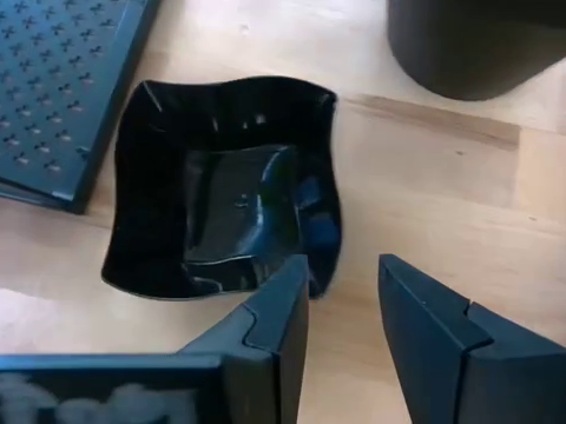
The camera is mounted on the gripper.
The gap between the jaw tips and the small glossy black wavy-edged dish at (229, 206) is about 9.0 cm.
